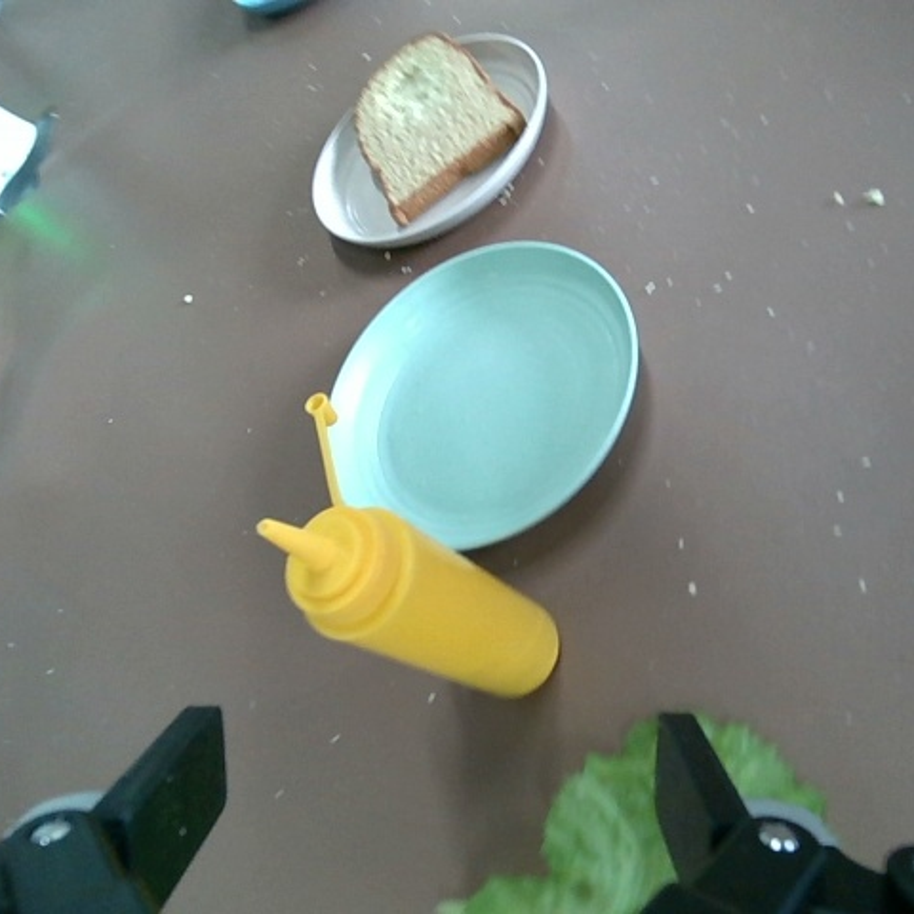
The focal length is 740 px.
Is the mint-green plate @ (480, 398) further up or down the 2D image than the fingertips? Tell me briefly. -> In the 2D image, the mint-green plate @ (480, 398) appears further up.
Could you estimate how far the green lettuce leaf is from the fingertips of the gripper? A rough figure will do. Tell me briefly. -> Roughly 17 centimeters.
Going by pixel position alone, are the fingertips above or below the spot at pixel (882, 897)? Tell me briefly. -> The fingertips appear above the spot at pixel (882, 897) in the photo.
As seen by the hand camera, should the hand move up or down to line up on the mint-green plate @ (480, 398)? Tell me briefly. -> Up, as the camera sees it.
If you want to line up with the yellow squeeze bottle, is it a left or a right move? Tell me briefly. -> Confirmed: left.
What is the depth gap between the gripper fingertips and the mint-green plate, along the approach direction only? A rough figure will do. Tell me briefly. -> 29 centimeters in the pointing direction.
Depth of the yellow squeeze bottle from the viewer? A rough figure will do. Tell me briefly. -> 24 centimeters or so.
